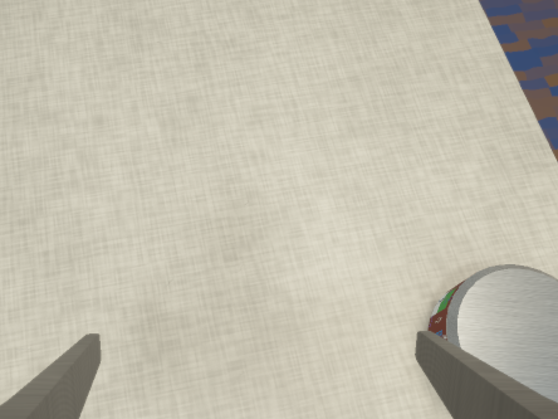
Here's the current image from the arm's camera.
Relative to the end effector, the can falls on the right.
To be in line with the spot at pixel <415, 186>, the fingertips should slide 12 cm to the right.
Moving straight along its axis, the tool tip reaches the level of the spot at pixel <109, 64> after 26 cm.
